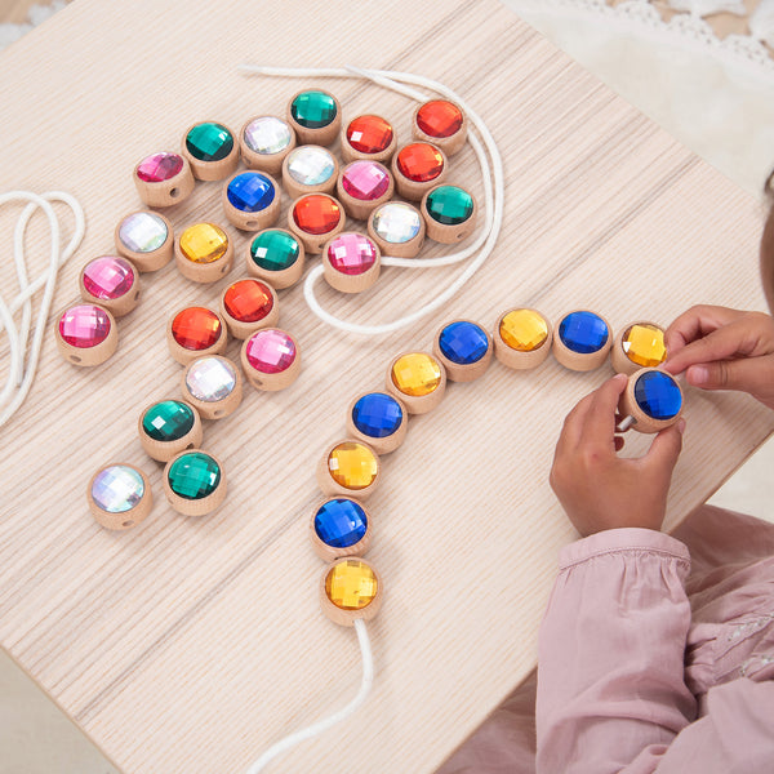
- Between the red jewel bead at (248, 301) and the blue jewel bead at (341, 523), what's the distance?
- 0.127 m.
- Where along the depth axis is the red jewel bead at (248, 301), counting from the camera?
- 0.661 m.
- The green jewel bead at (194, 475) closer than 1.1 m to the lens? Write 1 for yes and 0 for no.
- 1
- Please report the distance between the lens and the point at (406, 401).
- 0.653 m.
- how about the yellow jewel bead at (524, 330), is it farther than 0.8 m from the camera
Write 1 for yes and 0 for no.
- 0
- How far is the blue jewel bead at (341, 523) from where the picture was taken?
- 0.627 m.
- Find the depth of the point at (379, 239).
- 0.683 m.
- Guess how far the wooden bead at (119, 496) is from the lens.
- 0.622 m.
